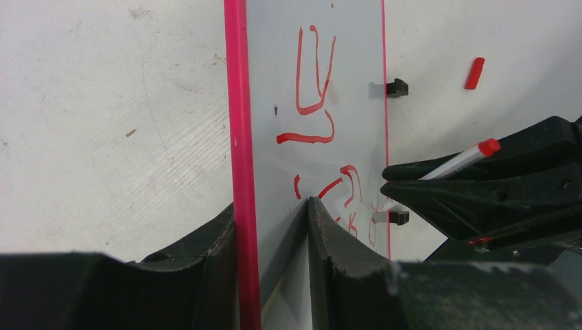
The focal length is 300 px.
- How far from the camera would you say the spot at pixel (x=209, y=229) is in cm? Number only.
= 9.7
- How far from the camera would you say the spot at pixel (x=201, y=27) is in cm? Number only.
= 33.2
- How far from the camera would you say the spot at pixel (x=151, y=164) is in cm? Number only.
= 33.0
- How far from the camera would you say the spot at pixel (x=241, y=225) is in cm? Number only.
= 10.2
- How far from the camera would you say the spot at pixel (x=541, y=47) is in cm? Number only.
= 39.6
